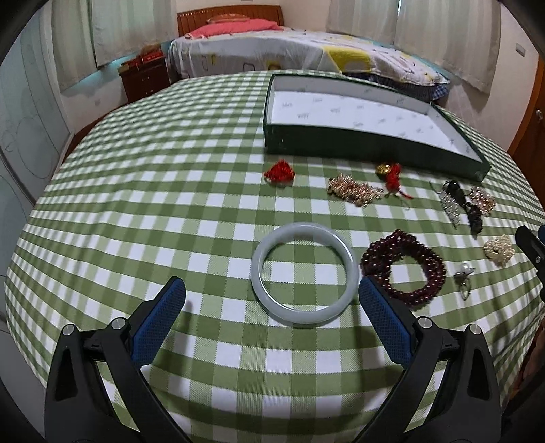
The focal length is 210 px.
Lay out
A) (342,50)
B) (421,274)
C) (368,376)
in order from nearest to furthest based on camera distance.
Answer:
(368,376), (421,274), (342,50)

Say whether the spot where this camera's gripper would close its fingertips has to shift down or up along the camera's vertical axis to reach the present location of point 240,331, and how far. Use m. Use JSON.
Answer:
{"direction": "down", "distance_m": 0.031}

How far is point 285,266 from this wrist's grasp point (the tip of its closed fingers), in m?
0.012

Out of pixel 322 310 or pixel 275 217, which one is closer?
pixel 322 310

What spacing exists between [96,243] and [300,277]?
18.3cm

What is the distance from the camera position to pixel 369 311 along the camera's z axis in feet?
0.309

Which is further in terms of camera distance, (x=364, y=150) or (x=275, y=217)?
(x=364, y=150)

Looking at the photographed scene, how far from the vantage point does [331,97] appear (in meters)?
0.314

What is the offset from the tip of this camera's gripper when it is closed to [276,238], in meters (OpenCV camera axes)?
(0.003, -0.022, 0.014)

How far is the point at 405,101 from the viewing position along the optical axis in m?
0.307

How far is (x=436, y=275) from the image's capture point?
11.9 centimetres

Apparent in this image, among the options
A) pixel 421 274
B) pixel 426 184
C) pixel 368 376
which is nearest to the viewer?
pixel 368 376

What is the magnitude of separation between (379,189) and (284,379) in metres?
0.174

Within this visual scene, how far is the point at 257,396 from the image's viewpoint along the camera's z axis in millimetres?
86

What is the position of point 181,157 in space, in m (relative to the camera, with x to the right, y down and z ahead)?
(-0.103, -0.069, 0.212)

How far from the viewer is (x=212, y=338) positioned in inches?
4.24

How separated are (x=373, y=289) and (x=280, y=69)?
766mm

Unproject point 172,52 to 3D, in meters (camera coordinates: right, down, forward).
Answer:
(-0.996, -1.661, 1.410)

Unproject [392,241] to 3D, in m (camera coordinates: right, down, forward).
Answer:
(0.087, 0.016, 0.134)

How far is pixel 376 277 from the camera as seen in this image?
0.122 metres

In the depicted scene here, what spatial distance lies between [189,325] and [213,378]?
0.036 metres

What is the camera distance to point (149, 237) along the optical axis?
5.92 inches

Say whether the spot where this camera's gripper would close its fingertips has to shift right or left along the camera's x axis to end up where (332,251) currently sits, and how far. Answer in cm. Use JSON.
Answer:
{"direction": "right", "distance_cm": 4.2}

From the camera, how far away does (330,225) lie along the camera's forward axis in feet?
0.514

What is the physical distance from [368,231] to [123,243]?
0.203 meters

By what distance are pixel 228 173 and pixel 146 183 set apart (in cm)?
9.0
